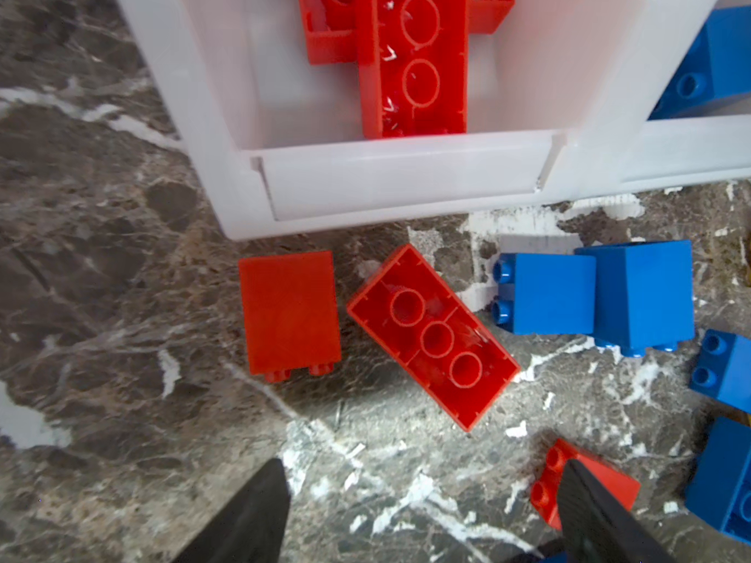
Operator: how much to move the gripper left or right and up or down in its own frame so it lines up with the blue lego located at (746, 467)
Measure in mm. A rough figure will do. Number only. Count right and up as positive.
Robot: [160, -73]
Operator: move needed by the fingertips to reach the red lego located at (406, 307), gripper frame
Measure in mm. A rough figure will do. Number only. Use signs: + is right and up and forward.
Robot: [-4, 14, 56]
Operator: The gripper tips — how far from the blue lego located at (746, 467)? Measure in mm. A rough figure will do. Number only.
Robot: 185
